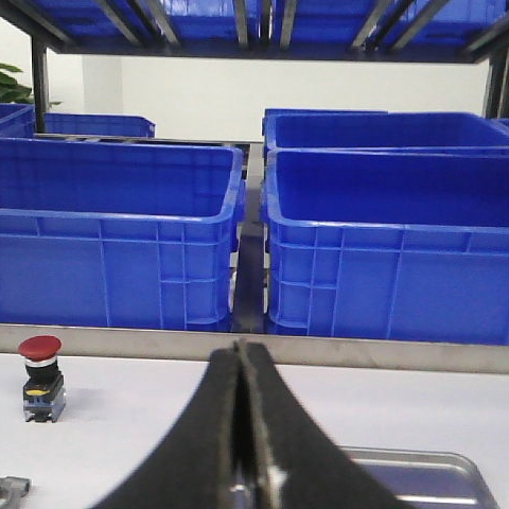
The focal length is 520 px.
For the TCP to aim directly at the tray at (414, 472), the required in-plane correction is 149 mm right and 265 mm down.
The distance between the lens and the tray at (414, 472) is 442 mm.
